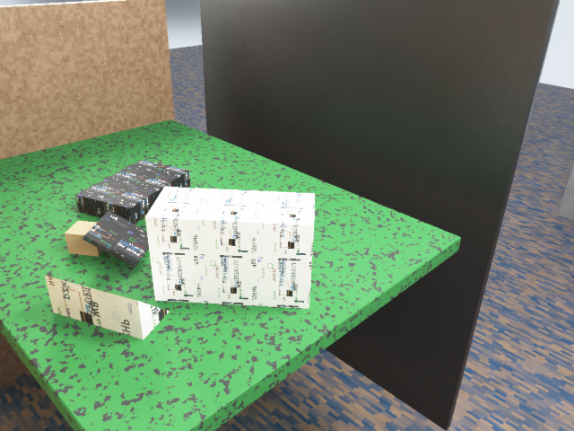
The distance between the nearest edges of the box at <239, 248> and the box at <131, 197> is 15 cm.
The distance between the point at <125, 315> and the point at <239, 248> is 16 cm.
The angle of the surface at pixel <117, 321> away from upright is 0 degrees.
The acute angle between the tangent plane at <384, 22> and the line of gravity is 0 degrees.
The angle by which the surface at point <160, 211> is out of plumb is 90 degrees.
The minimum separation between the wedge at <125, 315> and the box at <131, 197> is 18 cm.
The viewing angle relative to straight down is 62 degrees.
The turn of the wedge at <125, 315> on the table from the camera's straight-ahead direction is 70 degrees.
